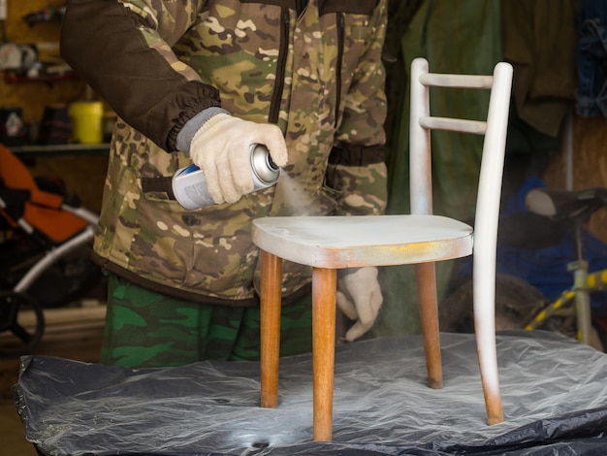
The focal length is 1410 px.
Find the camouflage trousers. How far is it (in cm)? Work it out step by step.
Position in the image: (190, 329)
Opposite edges: (105, 327), (310, 333)
Span in the image = √((310 - 105)² + (333 - 327)²) = 205 px
Real span ≈ 42.1 cm
Depth = focal length · real span / span in the image = 1410 · 42.1 / 205 = 289.6 cm
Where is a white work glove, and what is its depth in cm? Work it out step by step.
Position in the image: (233, 153)
Opposite edges: (204, 174), (275, 125)
Span in the image = √((275 - 204)² + (174 - 125)²) = 86 px
Real span ≈ 14.2 cm
Depth = focal length · real span / span in the image = 1410 · 14.2 / 86 = 232.8 cm
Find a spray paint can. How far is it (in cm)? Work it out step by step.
Position in the image: (198, 182)
Opposite edges: (173, 192), (275, 164)
Span in the image = √((275 - 173)² + (192 - 164)²) = 106 px
Real span ≈ 17.9 cm
Depth = focal length · real span / span in the image = 1410 · 17.9 / 106 = 238.1 cm
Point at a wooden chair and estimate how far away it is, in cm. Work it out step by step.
Position in the image: (396, 250)
Opposite edges: (276, 405), (509, 64)
Span in the image = √((509 - 276)² + (405 - 64)²) = 413 px
Real span ≈ 72.8 cm
Depth = focal length · real span / span in the image = 1410 · 72.8 / 413 = 248.5 cm
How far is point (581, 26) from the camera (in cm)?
432.7
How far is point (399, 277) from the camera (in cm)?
424.4
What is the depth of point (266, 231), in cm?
246.9
